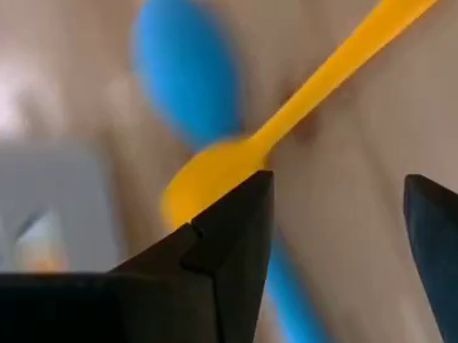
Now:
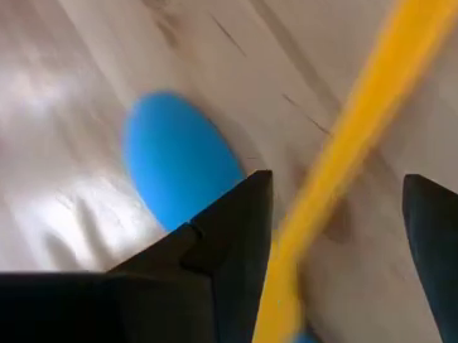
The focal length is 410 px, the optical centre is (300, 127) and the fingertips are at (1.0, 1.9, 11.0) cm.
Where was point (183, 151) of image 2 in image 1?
[191, 48]
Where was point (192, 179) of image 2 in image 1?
[195, 75]
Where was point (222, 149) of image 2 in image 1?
[225, 52]
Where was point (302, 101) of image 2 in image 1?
[304, 30]
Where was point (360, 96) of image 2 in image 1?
[347, 43]
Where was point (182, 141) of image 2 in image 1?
[192, 39]
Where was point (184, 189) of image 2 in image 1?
[186, 82]
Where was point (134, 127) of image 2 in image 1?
[146, 21]
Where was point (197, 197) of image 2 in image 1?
[196, 91]
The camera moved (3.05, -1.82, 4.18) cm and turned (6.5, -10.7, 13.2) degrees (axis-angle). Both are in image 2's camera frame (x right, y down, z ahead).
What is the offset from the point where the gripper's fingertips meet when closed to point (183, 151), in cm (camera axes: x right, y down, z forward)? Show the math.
In image 1: (191, 48)
Lens distortion: small
Without the rotation = (191, 48) rotated by (-6.5, 10.7, -13.2) degrees = (261, 114)
Disparity in x = 261 - 183 = 78 px
Pixels from centre = 261 - 300 = -39 px
Depth = (focal length · move right - pixels from centre · move ahead) / disparity = (410 · 3.05 - (-39) · 4.18) / 78 = (1250.5 - (-163.02)) / 78 = 1413.52 / 78 = 18.1 cm
Right of the camera = (x - centre x) · depth / focal length = (183 - 300) · 18.1 / 410 = -5.2 cm
Down from the camera = (y - centre y) · depth / focal length = (151 - 127) · 18.1 / 410 = 1.1 cm
From the fingertips = (right, down, depth) - fingertips = (-5.2, 1.1, 18.1) - (1.0, 1.9, 11.0) = (-6.2, -0.8, 7.1) cm
Between the fingers? no
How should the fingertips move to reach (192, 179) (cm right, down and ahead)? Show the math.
In image 1: (195, 75)
Lens distortion: small
Without the rotation = (195, 75) rotated by (-6.5, 10.7, -13.2) degrees = (270, 138)
Disparity in x = 270 - 192 = 78 px
Pixels from centre = 270 - 300 = -30 px
Depth = (focal length · move right - pixels from centre · move ahead) / disparity = (410 · 3.05 - (-30) · 4.18) / 78 = (1250.5 - (-125.4)) / 78 = 1375.9 / 78 = 17.6 cm
Right of the camera = (x - centre x) · depth / focal length = (192 - 300) · 17.6 / 410 = -4.6 cm
Down from the camera = (y - centre y) · depth / focal length = (179 - 127) · 17.6 / 410 = 2.2 cm
From the fingertips = (right, down, depth) - fingertips = (-4.6, 2.2, 17.6) - (1.0, 1.9, 11.0) = (-5.6, 0.3, 6.6) cm
Between the fingers? no
